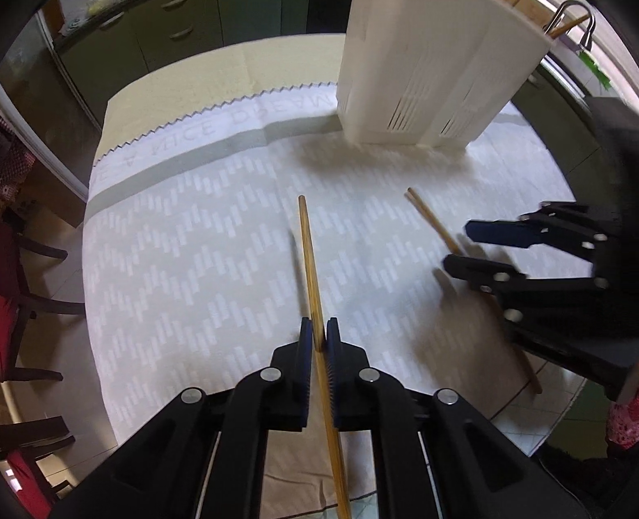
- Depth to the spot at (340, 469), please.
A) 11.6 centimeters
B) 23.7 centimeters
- A)
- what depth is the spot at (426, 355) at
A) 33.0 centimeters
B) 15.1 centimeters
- B)
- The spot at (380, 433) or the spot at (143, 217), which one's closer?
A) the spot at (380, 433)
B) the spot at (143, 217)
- A)
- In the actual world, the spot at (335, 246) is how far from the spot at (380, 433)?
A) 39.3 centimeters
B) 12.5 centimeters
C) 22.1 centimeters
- B)
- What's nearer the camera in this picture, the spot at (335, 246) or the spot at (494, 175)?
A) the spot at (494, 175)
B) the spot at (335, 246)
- B)
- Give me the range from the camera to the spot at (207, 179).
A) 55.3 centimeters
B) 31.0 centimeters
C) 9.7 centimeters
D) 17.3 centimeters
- D)
